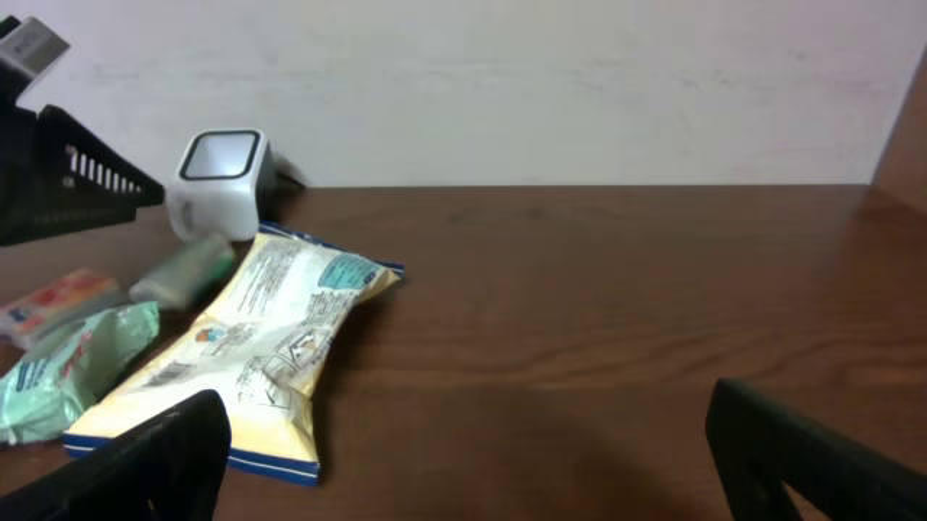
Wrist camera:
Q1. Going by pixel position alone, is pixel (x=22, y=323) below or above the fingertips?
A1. above

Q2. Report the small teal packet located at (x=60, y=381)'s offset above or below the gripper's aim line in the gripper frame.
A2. down by 10.8 centimetres

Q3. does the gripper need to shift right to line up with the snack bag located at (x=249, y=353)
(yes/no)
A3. no

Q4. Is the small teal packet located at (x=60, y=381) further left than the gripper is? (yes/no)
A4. yes

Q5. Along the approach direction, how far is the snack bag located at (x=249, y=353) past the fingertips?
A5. 16.4 centimetres

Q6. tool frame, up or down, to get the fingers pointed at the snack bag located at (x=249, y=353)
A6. down

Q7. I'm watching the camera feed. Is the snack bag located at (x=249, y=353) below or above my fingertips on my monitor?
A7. above

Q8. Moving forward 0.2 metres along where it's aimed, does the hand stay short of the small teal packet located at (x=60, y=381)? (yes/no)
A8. no

